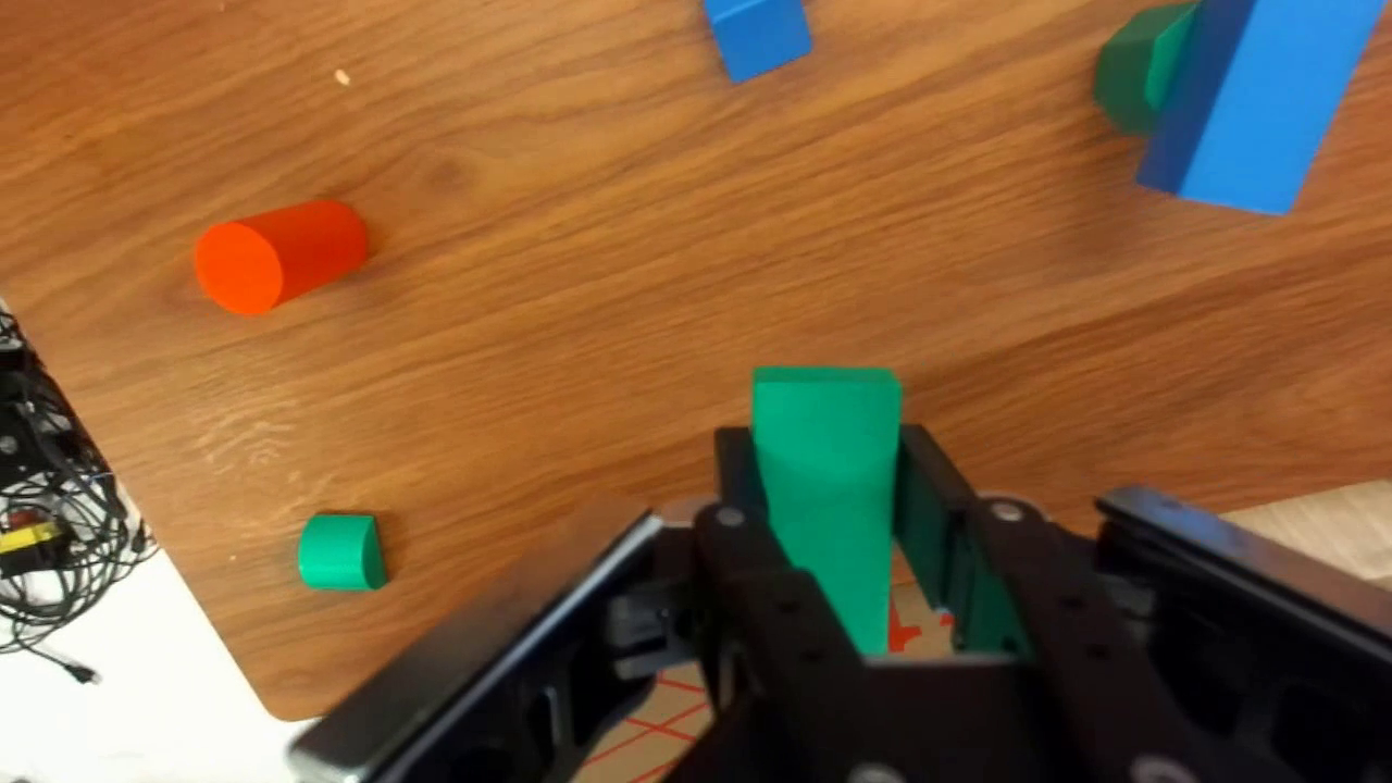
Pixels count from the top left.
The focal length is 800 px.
1. In the photo, does the blue block at (1274, 52) lie right or left of the green block at (340, 550)?
right
2. The green block at (340, 550) is the goal; which way does the blue block at (1274, 52) move relative to the camera: farther or closer?
farther
3. With the blue block at (1274, 52) as the fixed target, is the green block at (340, 550) moved down or up in the image?
up
